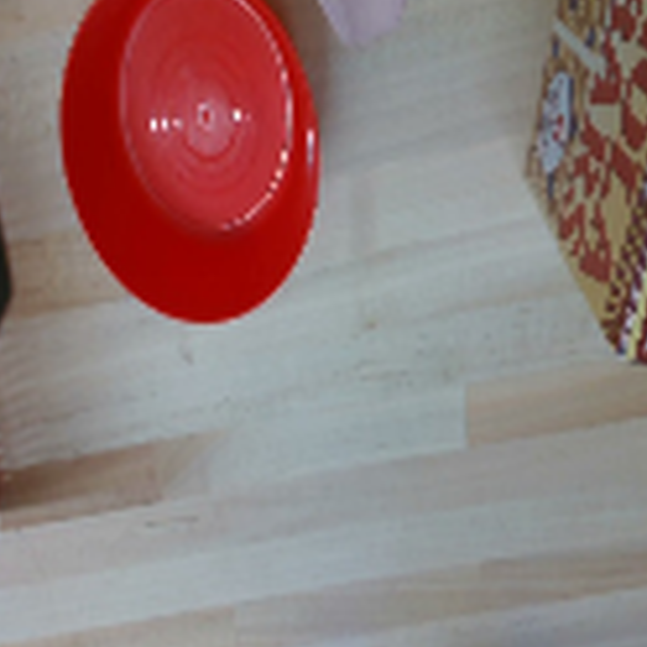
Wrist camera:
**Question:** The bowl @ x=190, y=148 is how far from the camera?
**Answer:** 31.7 centimetres

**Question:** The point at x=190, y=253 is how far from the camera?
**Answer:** 32.4 centimetres

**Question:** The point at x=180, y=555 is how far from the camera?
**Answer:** 40.9 centimetres

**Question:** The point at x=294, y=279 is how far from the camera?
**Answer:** 34.4 centimetres

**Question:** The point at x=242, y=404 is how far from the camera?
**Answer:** 37.1 centimetres

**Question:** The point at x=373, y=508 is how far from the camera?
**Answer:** 39.8 centimetres

